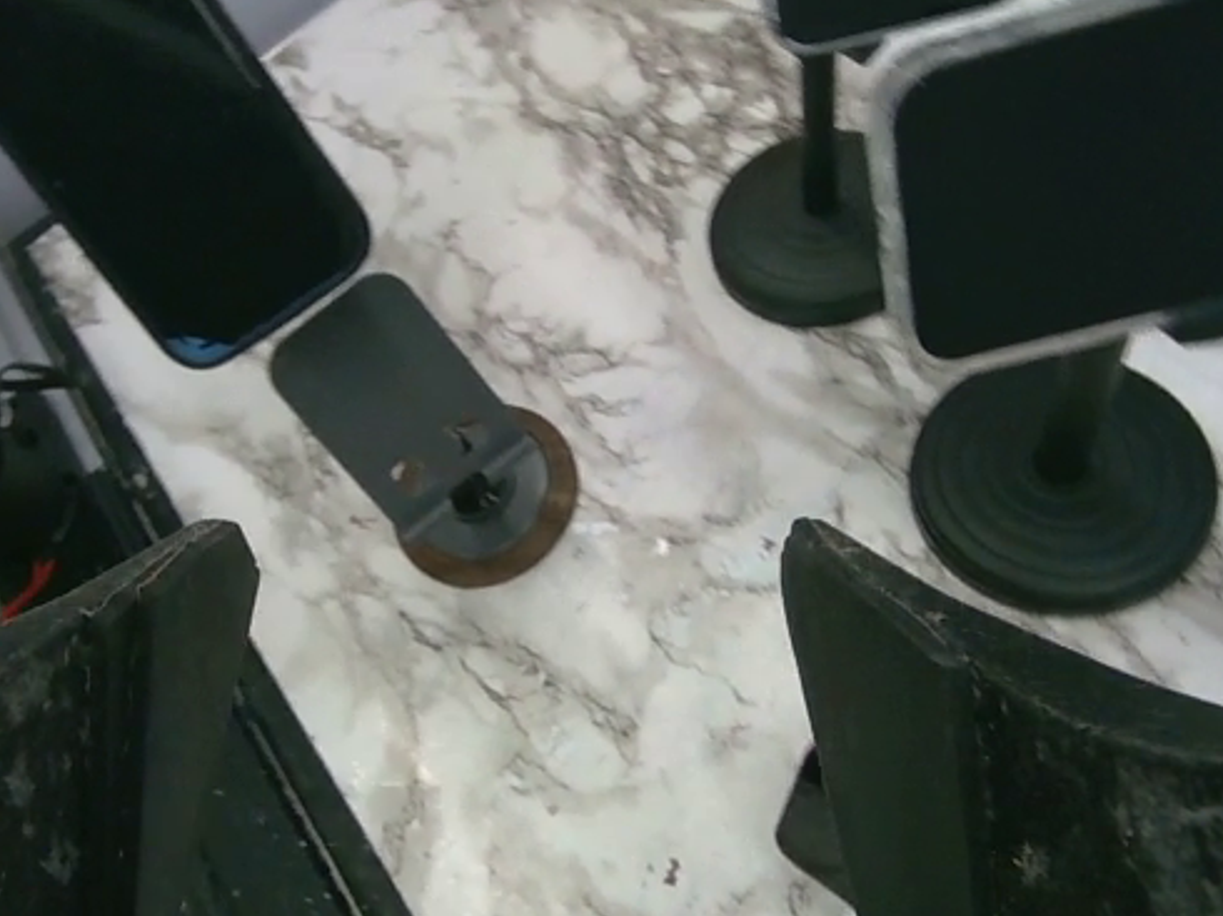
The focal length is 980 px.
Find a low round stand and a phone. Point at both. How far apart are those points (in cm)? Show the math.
Low round stand: at (1067, 475), depth: about 37.4 cm
Phone: at (88, 46), depth: about 26.4 cm
Difference in the image plane: about 34.8 cm
Depth difference = 37.4 - 26.4 = 11.0 cm
Distance = sqrt(difference in the image plane^2 + depth difference^2) = sqrt(34.8^2 + 11.0^2) = 36.5 cm
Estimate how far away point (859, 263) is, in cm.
45.3
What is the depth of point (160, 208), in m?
0.278
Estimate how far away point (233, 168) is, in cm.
27.5
